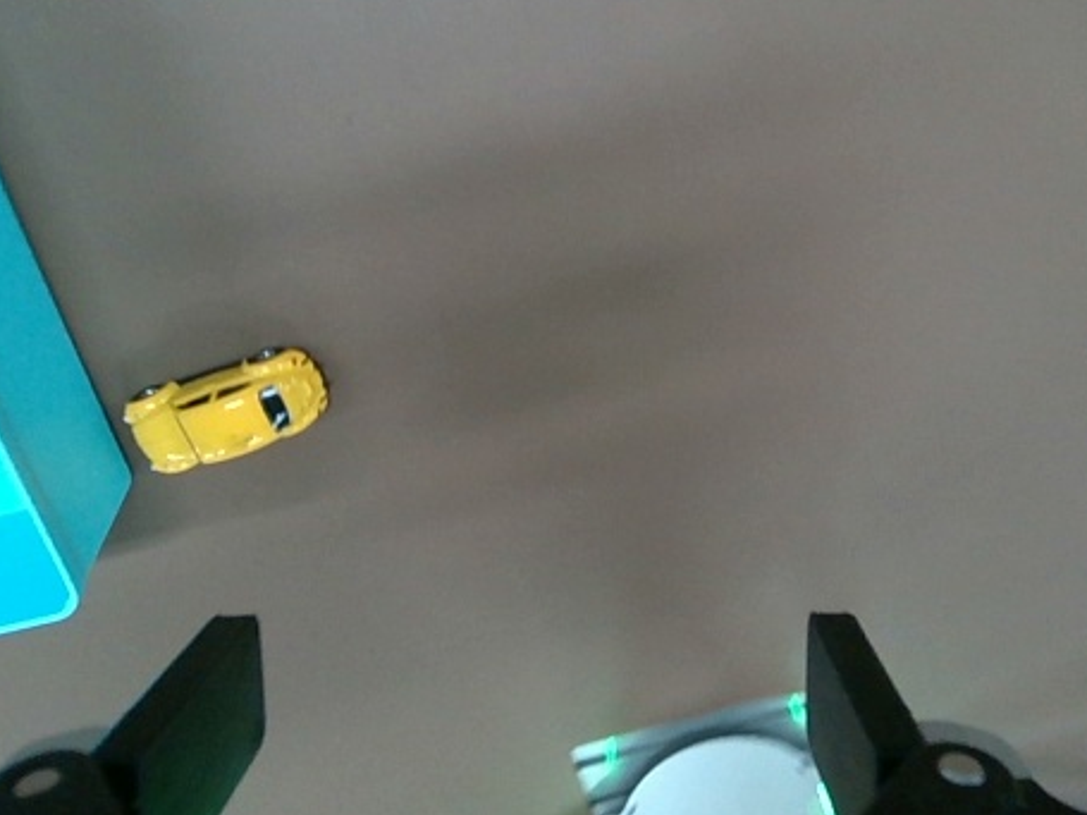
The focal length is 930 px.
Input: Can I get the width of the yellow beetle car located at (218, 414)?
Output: It measures about 4.7 centimeters.
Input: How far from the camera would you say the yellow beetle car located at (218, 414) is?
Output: About 48.3 centimeters.
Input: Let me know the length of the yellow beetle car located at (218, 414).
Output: I make the yellow beetle car located at (218, 414) about 10.4 centimeters.
